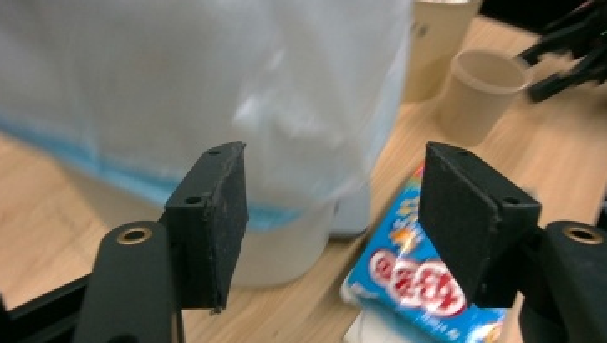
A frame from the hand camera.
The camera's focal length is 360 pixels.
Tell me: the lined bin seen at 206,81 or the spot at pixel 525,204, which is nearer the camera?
The nearer one is the spot at pixel 525,204.
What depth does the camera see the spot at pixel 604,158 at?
Roughly 39.6 cm from the viewpoint.
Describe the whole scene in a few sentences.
Two black gripper fingers reach in over a light wood-look surface. On the left is a pale bin with a whitish plastic liner draped over it, and between the fingers lies a blue package with red and white on it. A beige cup-like container stands behind, with another pale container and part of a dark mechanical device near the top right.
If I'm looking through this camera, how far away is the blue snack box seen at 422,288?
That's 26.4 cm.
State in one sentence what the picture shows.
It is a close view past a gripper's two black fingers of a plastic-lined pale bin, a colorful blue package and a beige cup-like container on a wood-look surface.
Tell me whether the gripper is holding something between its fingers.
No, its fingers are open.
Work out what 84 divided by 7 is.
84 divided by 7 is 12.
